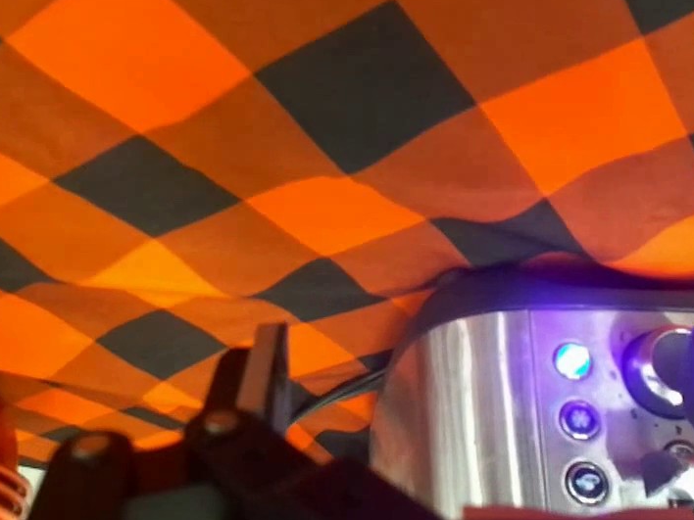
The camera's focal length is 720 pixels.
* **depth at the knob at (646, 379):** 0.216 metres
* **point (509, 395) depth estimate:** 0.221 metres
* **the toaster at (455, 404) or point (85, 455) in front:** point (85, 455)
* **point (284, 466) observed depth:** 0.104 metres
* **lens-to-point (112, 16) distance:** 0.165 metres
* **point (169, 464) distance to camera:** 0.113 metres
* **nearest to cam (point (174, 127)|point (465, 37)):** point (465, 37)
